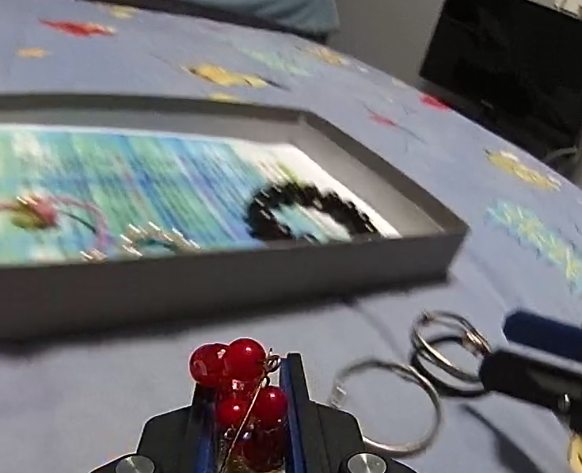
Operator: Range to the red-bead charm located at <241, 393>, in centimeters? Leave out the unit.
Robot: 9.9
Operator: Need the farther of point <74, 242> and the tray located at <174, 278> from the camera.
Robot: point <74, 242>
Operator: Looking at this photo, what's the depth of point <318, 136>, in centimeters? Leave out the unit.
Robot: 39.9
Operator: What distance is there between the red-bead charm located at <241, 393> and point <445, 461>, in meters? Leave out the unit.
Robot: 0.111
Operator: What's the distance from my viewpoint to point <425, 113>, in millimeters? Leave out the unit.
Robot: 829
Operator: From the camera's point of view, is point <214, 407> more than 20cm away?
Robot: no
